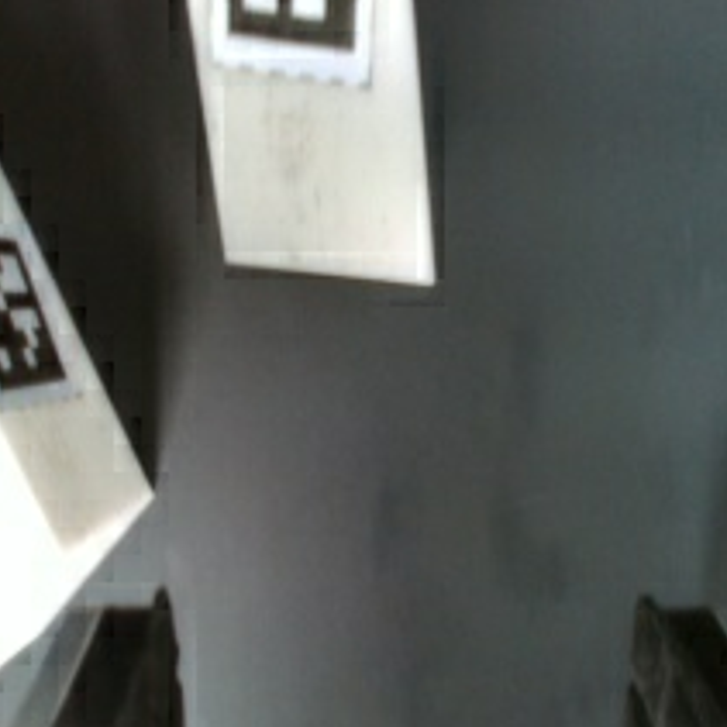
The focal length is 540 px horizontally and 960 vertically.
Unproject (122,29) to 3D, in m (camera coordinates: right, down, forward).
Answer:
(-0.052, -0.040, 0.118)

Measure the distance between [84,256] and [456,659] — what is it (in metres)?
0.106

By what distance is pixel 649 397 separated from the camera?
0.441 ft

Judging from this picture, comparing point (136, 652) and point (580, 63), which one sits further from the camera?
point (580, 63)

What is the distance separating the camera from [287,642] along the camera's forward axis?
14.0 cm

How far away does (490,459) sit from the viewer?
0.135 meters

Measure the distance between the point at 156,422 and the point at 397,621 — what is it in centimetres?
6.6

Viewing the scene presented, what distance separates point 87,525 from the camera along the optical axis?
4.39 inches

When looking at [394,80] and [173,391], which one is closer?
[394,80]

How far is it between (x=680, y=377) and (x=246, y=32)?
112mm

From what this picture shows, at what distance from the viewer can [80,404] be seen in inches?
4.72

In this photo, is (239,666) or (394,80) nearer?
(394,80)

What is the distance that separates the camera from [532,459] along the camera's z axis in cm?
13.5

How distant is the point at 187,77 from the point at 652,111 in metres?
0.105

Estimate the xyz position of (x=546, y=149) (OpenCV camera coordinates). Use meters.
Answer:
(0.042, -0.028, 0.125)

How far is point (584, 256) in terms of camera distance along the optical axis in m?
0.129

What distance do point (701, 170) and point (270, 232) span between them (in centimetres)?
10.3

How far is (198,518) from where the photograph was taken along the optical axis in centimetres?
13.4

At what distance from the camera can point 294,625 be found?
0.139 metres

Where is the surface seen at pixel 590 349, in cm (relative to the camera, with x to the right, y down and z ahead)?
(5.5, -0.2, 13.2)
